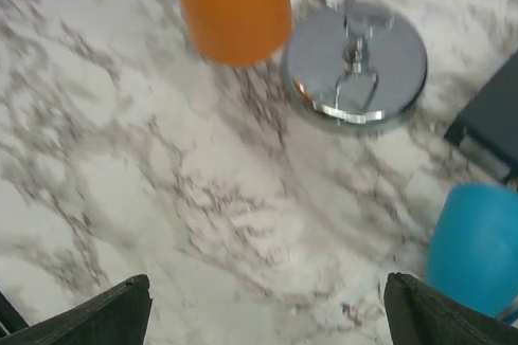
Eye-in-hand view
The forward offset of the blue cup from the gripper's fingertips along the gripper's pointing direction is 11.5 cm.
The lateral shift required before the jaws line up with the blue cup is 15.3 cm right.
